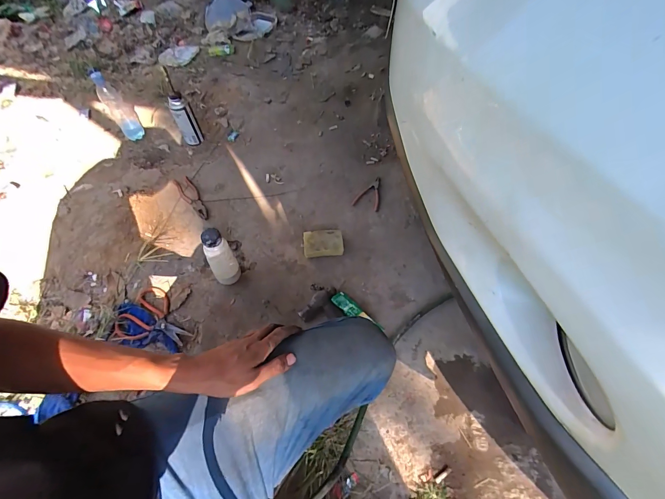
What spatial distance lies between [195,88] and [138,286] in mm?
1029

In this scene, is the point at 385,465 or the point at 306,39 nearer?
the point at 385,465

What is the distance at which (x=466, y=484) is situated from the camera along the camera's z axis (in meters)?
0.61

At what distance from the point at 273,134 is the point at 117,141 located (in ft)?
2.02

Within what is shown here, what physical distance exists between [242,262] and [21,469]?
647mm

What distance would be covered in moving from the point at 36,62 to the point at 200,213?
153.0 cm

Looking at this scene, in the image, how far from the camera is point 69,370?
0.39 m

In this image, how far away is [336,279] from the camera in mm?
859

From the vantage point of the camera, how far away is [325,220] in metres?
0.98

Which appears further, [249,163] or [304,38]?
[304,38]

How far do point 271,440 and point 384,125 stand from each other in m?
1.05

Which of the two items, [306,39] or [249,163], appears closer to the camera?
[249,163]

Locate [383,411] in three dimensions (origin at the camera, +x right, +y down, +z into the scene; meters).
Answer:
(0.105, 0.331, 0.677)

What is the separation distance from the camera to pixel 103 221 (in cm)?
100.4

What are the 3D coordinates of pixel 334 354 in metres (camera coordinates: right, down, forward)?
(0.003, 0.161, 0.512)

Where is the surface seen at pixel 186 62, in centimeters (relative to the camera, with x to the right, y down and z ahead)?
(-69.6, -89.7, 158.4)

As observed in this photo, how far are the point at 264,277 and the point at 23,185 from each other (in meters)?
0.94

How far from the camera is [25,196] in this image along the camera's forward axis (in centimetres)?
111.4

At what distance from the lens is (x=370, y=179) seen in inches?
42.09

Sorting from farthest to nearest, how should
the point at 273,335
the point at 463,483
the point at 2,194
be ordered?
1. the point at 2,194
2. the point at 463,483
3. the point at 273,335

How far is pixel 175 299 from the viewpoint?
0.85m

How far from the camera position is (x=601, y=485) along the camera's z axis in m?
0.25

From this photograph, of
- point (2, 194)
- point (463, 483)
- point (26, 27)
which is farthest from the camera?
point (26, 27)
